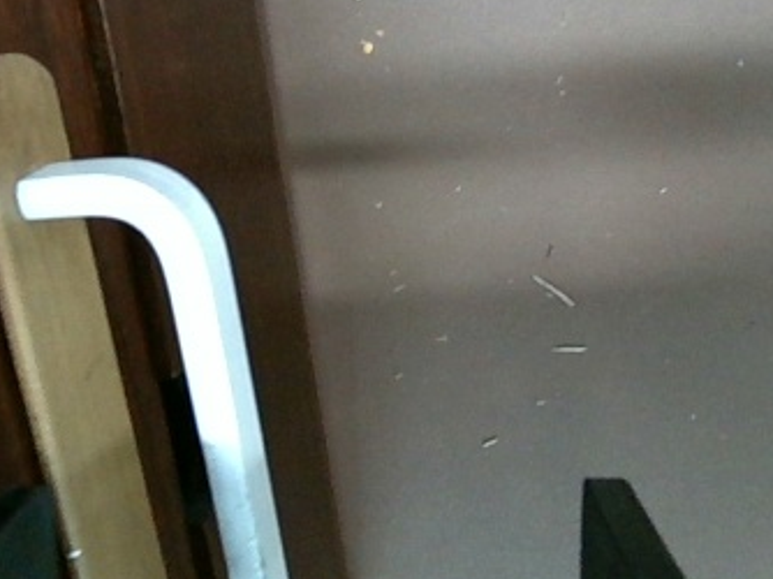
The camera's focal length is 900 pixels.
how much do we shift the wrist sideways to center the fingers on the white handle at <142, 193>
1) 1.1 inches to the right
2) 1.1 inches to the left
2) 1.1 inches to the left

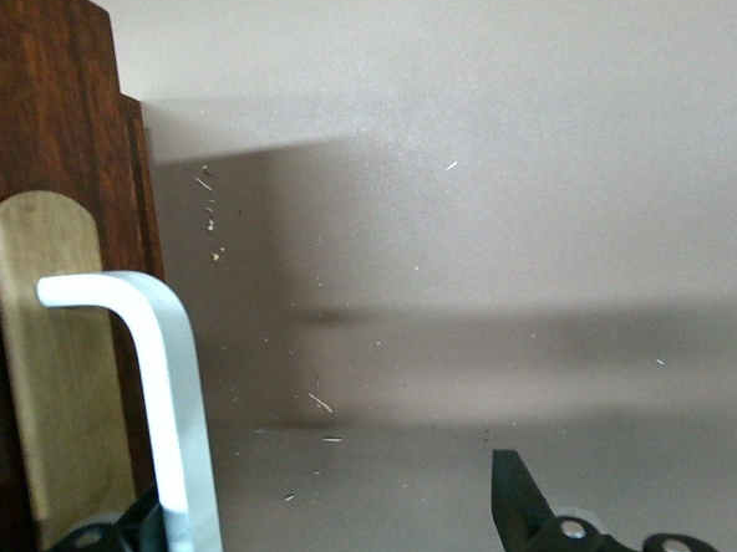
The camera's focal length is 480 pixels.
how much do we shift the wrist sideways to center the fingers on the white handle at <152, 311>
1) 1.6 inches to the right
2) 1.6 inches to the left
2) 1.6 inches to the left

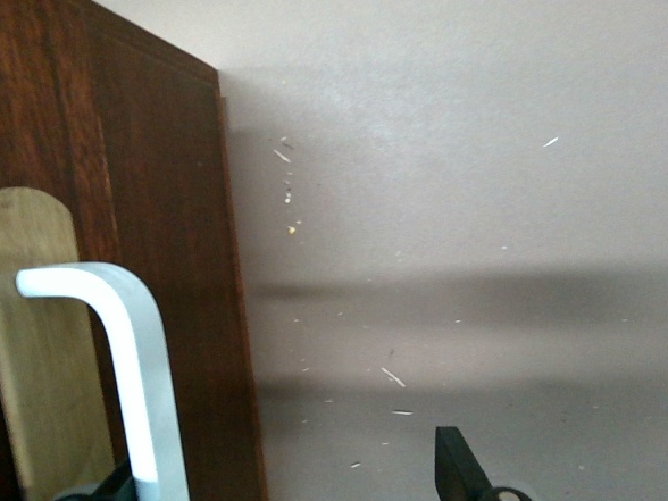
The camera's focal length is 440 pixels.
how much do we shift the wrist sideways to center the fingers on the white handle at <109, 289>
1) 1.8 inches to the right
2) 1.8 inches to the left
2) 1.8 inches to the left

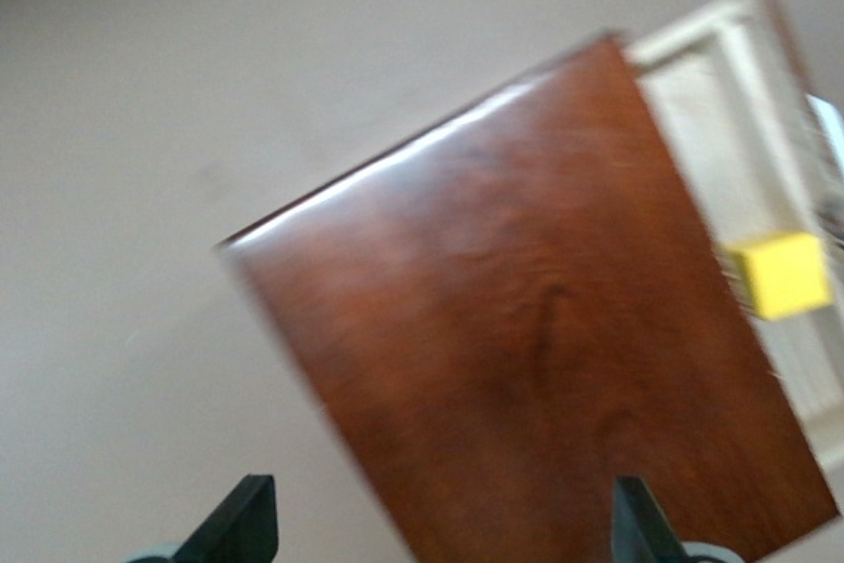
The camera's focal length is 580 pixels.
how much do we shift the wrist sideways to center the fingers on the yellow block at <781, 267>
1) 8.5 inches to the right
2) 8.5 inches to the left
1) 8.5 inches to the right

